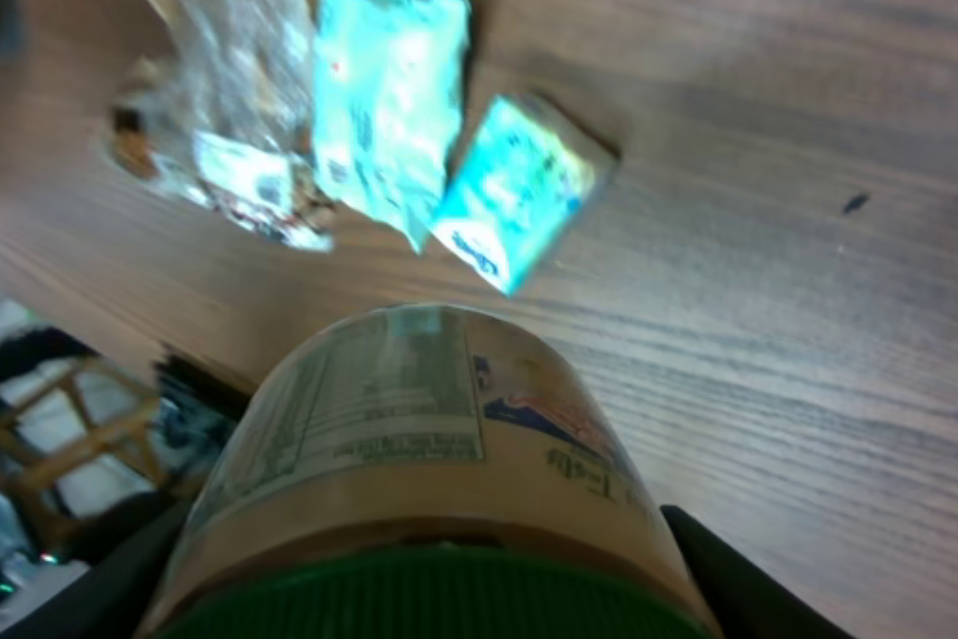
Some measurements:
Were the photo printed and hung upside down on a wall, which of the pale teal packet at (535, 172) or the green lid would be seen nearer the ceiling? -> The green lid.
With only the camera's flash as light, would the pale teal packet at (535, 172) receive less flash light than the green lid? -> Yes.
